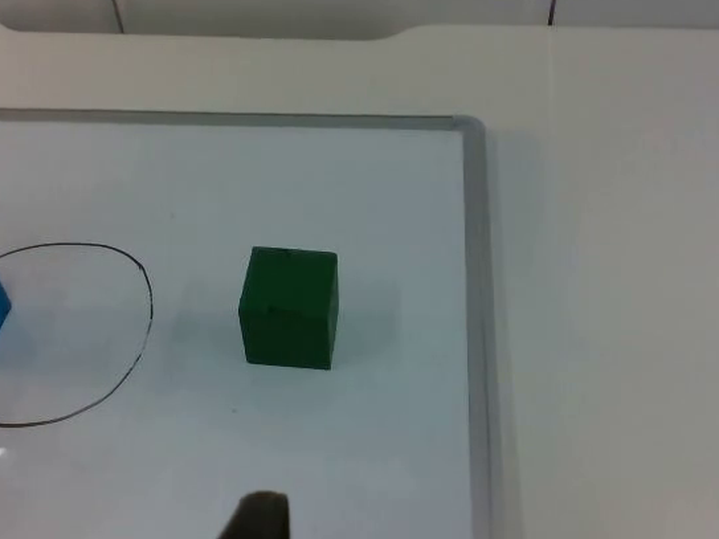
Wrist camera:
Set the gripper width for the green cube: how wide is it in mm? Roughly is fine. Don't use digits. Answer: Fifty-three millimetres.
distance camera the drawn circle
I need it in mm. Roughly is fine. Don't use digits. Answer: Four hundred ninety-five millimetres.
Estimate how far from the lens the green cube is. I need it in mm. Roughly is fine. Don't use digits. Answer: Four hundred thirty-nine millimetres.
